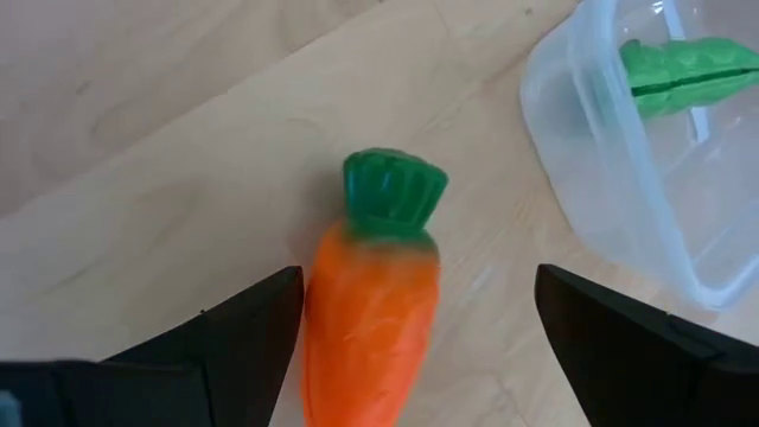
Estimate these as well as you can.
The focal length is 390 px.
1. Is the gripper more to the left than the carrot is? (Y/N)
N
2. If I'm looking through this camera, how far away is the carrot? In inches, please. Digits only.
3.9
